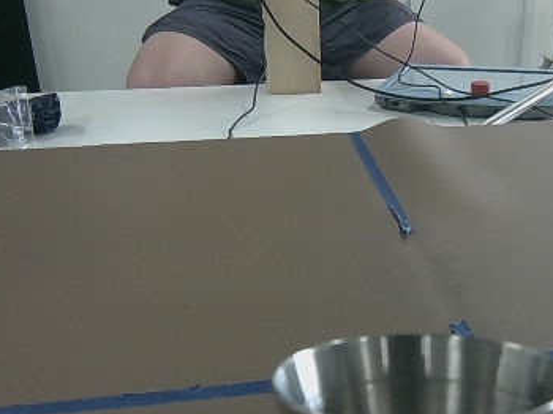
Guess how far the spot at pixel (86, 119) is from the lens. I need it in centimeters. ~120.2 cm
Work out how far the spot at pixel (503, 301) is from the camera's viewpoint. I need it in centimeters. ~39.5 cm
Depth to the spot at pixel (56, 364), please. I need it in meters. ~0.367 m
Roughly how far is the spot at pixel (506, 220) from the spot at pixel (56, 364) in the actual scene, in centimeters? ~30.4 cm
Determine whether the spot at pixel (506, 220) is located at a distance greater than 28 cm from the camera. Yes
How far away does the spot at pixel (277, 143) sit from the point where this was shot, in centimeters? ~68.7 cm
